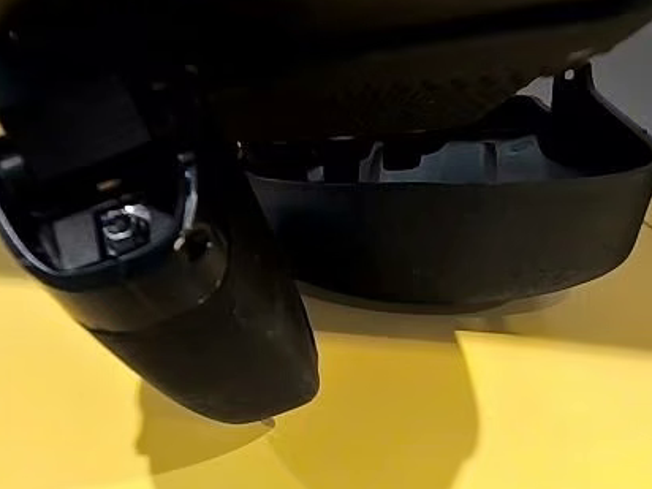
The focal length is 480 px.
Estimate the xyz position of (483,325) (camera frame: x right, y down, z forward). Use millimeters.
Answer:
(52, 27, 159)

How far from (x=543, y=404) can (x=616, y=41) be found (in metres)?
0.100

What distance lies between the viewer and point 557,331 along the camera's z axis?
0.528 ft

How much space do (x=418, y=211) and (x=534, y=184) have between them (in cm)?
3.3

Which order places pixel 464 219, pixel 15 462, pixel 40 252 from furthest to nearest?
pixel 464 219, pixel 15 462, pixel 40 252

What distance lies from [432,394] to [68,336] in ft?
0.347

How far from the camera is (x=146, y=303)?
5.6 cm

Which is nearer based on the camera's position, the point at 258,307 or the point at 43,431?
the point at 258,307

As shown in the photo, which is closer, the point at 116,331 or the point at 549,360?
the point at 116,331

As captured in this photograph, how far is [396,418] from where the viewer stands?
0.390ft

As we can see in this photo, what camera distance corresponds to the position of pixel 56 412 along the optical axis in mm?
107

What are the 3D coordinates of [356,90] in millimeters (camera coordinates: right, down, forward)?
(4, -20, 67)

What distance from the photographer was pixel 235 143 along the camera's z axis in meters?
0.078

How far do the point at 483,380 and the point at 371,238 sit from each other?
0.171 ft

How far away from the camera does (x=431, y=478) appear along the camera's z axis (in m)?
0.104

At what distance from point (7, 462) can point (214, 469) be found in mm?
44

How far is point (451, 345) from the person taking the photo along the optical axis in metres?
0.147

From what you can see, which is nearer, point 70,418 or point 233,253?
point 233,253

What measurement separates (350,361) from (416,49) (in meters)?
0.096

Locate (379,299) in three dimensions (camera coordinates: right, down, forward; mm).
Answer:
(15, 16, 139)

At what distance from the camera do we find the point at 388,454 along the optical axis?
108 mm

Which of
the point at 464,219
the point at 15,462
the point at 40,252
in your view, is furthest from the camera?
the point at 464,219

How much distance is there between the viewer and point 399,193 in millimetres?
127
